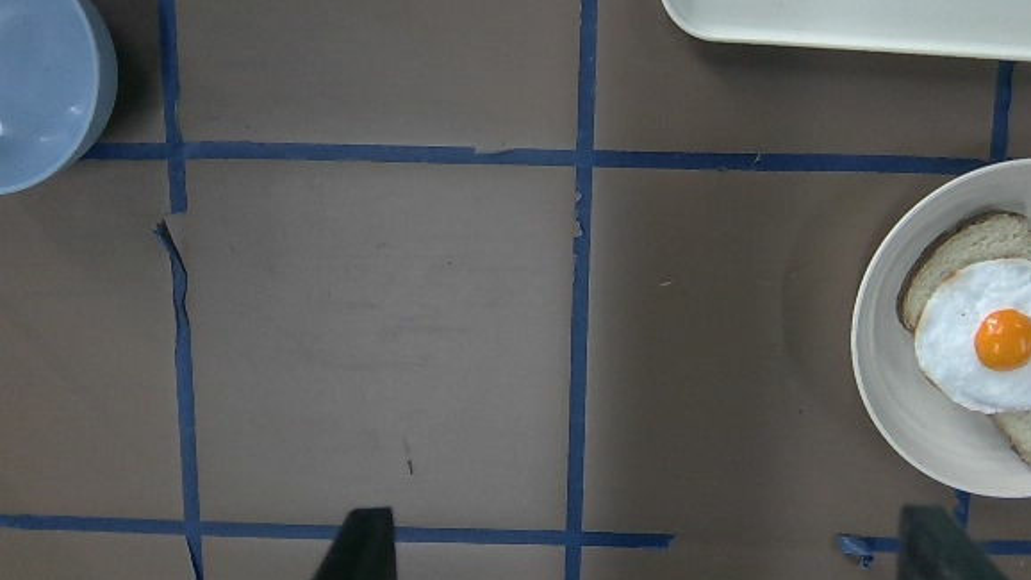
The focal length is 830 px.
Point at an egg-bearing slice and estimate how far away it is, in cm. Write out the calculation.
Pixel: (996, 331)
Edges: (996, 259), (996, 411)
Size in pixels = 411 - 259 = 152 px
Physical size ≈ 8.8 cm
Distance = focal length × physical size / size in pixels = 830 × 8.8 / 152 = 48.1 cm
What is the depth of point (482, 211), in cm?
48.8
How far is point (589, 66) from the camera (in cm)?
47.5
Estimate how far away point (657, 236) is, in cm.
49.0
